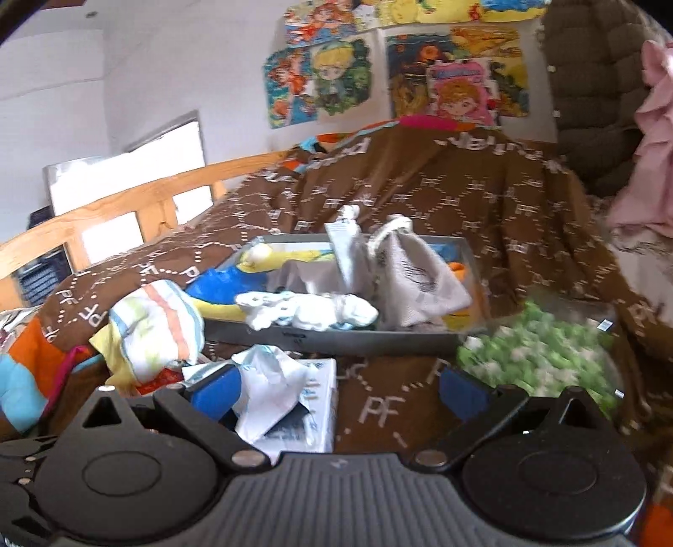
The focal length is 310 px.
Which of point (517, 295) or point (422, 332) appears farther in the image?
point (517, 295)

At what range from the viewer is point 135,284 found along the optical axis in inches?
13.87

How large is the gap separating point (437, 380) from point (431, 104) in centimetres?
107.2

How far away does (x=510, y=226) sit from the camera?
421 millimetres

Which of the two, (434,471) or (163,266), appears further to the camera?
(163,266)

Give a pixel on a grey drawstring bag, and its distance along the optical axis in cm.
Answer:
(416,277), 28.9 cm

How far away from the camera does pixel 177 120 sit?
1463 mm

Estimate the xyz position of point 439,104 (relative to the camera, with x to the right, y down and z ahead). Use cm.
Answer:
(36.2, -68.4, 94.7)

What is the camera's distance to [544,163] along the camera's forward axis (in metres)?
0.544

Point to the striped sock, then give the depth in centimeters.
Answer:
(155, 324), 21.2 centimeters

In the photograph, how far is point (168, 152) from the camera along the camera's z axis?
5.358ft

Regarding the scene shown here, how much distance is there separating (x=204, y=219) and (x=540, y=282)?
2.187ft

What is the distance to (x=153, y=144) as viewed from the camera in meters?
1.663

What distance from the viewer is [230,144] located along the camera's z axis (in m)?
1.398

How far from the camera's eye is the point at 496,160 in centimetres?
57.2

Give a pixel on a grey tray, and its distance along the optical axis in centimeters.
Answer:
[336, 338], 28.4 centimeters

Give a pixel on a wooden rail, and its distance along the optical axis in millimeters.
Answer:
(125, 202), 553 millimeters

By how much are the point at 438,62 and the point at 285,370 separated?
1182 millimetres

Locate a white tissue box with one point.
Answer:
(294, 408)

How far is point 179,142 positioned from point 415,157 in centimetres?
157.8

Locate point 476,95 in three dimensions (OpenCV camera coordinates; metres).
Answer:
(0.484, -0.703, 0.872)

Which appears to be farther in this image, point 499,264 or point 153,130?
point 153,130
